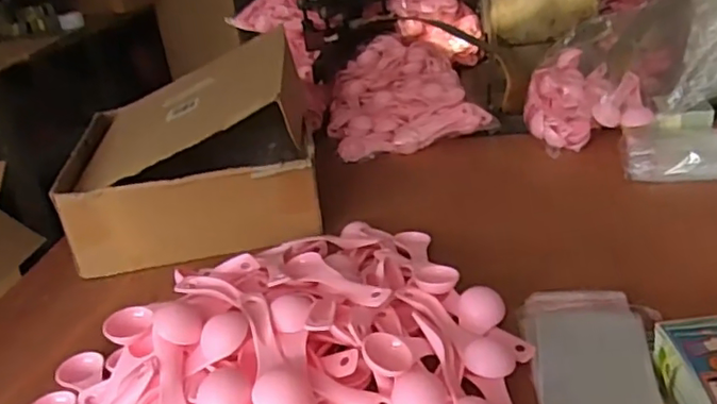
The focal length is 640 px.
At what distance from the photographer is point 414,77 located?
41.85 inches

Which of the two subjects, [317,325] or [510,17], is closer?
[317,325]

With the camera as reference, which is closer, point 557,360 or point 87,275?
point 557,360

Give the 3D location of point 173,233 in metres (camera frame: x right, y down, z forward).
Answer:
(-0.197, 0.034, 0.689)

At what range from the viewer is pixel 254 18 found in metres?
1.40

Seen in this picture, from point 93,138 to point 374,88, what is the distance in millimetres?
442

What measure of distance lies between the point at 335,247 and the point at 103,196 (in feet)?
0.79

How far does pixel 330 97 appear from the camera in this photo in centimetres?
108.6

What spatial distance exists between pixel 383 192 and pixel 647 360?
0.44m

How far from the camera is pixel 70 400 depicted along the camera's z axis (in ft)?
1.66

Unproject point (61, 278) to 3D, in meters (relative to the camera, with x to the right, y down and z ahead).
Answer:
(-0.322, 0.082, 0.697)

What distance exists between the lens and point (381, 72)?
1080 mm

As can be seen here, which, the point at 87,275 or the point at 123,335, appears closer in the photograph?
the point at 123,335

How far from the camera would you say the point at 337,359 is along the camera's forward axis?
46.4 centimetres

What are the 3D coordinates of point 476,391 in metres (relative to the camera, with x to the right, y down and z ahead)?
(0.085, 0.137, 0.466)

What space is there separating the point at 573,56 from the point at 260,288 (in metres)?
0.60

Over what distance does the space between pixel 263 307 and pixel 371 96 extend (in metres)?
0.59

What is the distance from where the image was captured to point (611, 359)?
470mm

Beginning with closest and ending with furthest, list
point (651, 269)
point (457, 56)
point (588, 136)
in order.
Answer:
point (651, 269)
point (588, 136)
point (457, 56)

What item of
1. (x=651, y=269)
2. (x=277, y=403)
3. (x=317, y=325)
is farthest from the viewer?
(x=651, y=269)

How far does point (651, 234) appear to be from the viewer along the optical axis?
65.7 centimetres

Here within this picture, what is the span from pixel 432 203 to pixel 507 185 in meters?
0.10

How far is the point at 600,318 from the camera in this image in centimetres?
51.5
